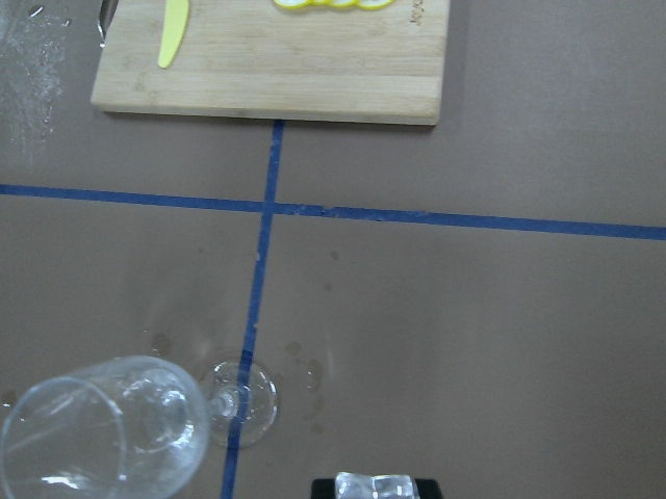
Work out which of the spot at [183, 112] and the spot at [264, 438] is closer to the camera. the spot at [264, 438]
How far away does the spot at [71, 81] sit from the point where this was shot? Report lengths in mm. around 494 millimeters
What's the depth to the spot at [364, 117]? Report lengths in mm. around 415 millimeters
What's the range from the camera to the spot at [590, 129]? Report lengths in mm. around 388 millimeters
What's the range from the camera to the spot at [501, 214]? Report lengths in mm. around 388 millimeters
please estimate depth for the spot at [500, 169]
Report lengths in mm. around 395 millimeters
